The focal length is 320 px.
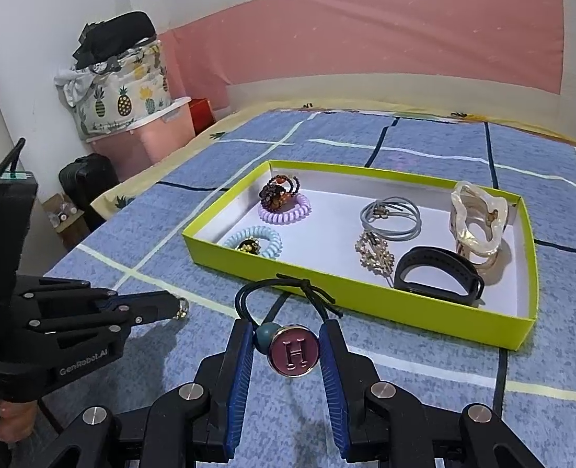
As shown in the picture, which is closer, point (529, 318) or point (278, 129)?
point (529, 318)

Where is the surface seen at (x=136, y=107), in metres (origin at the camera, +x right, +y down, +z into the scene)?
(-0.676, -0.578, 1.255)

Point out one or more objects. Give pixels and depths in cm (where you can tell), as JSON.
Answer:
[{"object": "hair tie", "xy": [292, 349]}, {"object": "tray", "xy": [353, 311], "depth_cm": 21.4}]

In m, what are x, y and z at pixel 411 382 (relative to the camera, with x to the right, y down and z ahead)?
(0.073, 0.086, 0.165)

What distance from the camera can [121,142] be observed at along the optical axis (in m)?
1.343

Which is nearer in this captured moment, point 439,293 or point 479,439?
point 479,439

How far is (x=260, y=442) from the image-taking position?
14.8cm

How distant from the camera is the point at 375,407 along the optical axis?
0.232ft

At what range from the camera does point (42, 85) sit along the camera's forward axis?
1170mm

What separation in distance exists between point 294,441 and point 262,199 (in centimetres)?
23.2

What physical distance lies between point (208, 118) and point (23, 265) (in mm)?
1240

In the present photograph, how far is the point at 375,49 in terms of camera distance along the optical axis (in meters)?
1.229

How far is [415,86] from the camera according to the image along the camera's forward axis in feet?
4.077

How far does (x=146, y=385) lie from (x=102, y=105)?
4.675 ft

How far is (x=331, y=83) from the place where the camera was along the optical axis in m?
1.439

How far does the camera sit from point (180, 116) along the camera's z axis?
145.4 centimetres

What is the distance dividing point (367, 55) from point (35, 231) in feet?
5.071

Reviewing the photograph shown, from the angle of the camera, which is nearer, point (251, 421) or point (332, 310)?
point (251, 421)
